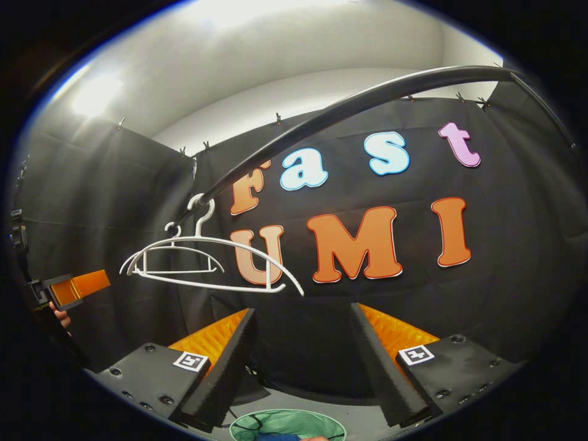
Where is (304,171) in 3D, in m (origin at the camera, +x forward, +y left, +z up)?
(1.078, -0.056, 0.316)

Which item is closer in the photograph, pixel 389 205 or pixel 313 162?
pixel 389 205

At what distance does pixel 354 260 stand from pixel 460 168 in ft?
2.68

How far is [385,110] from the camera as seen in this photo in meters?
0.96

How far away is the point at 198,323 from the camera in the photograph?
3.310 feet

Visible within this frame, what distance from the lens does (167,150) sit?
1177 mm

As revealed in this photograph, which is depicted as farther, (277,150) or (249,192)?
(249,192)

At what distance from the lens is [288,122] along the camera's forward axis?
1220mm

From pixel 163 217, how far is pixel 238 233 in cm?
51.9

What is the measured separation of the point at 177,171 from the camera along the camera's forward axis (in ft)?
4.13

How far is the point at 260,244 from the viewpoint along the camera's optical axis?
1081 mm

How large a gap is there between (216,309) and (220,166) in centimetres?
115.2

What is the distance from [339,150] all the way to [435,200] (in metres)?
0.60

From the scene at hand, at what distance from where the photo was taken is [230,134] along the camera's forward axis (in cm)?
167.4

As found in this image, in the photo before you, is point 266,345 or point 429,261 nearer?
point 429,261

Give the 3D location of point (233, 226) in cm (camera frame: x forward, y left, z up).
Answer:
(119.0, 37.8, -4.0)

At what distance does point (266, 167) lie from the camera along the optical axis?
46.83 inches
